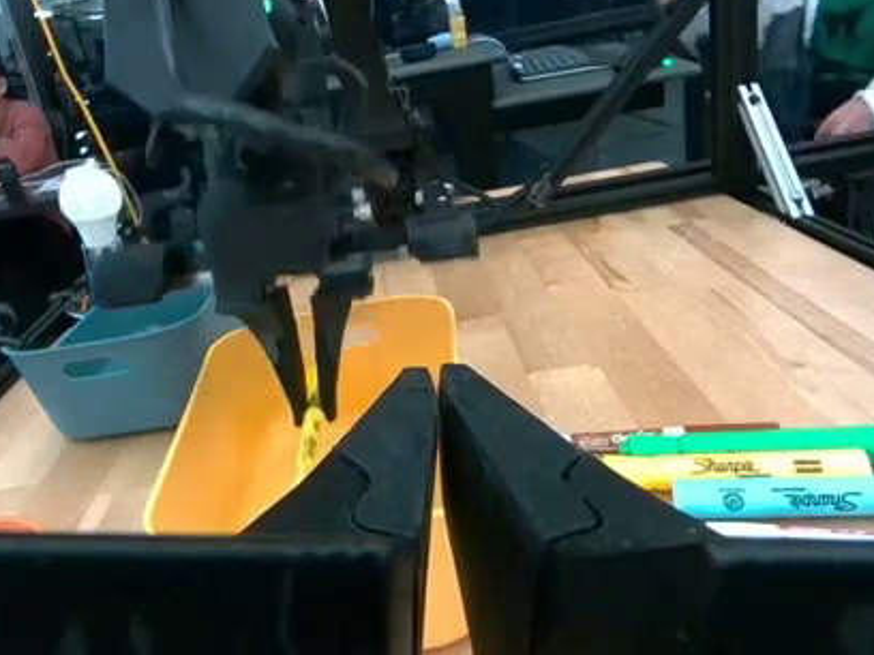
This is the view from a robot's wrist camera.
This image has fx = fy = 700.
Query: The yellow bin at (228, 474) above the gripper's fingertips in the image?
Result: no
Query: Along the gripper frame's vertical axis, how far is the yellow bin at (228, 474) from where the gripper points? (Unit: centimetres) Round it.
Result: down by 17 centimetres
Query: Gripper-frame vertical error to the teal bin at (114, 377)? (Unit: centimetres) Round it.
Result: down by 17 centimetres
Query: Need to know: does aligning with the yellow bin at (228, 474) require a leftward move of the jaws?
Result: yes
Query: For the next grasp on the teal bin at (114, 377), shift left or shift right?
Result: left
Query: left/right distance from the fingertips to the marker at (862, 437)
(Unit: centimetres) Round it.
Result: right by 22 centimetres
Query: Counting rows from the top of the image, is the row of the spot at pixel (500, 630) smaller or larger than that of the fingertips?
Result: larger
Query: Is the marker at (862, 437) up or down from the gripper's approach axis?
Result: down
